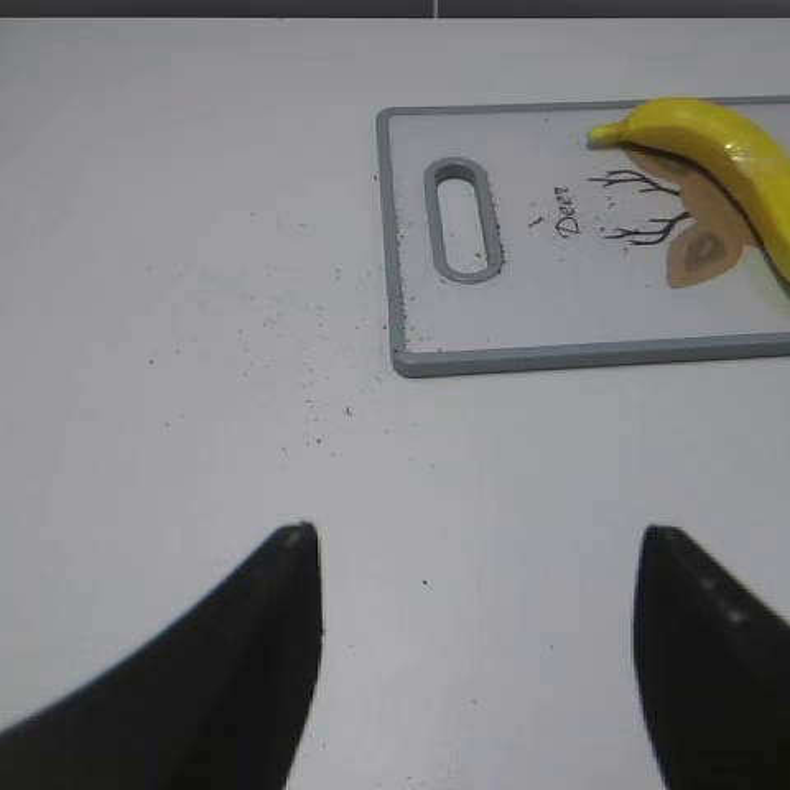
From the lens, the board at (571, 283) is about 0.454 metres away.
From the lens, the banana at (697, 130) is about 0.492 metres away.
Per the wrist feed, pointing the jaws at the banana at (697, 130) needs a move up.
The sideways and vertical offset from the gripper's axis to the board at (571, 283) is 0.056 metres right and 0.040 metres down.
